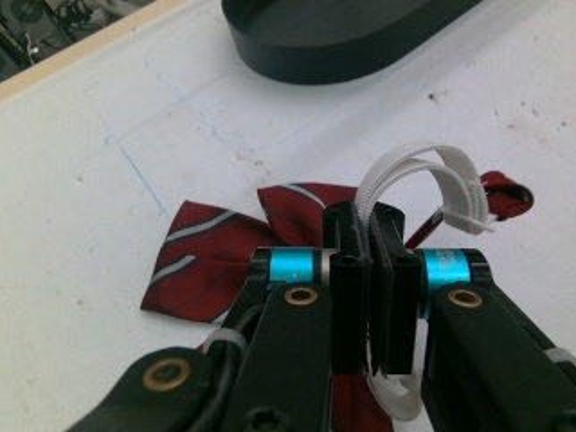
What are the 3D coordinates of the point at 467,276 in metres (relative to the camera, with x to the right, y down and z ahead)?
(0.038, 0.013, 0.080)

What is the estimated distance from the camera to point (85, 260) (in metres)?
0.23

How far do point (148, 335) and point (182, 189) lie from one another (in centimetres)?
8.7

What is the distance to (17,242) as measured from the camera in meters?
0.25

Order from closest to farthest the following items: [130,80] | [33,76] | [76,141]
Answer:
[76,141]
[130,80]
[33,76]

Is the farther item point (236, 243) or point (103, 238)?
point (103, 238)

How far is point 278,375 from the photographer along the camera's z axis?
5.4 cm

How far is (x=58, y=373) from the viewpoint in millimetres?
199

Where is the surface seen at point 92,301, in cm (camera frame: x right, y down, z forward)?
(-10.3, 4.5, 21.6)

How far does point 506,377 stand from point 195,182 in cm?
21.5

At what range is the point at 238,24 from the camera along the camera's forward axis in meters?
0.31

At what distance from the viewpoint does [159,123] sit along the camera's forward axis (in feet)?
0.92

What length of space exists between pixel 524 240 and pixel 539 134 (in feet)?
0.23

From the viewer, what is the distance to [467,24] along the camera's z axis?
0.27 meters

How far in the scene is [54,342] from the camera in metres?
0.21

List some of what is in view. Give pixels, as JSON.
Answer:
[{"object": "bow tie", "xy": [220, 247]}]

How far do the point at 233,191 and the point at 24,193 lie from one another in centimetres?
14.7

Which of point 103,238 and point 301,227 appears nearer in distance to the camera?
point 301,227
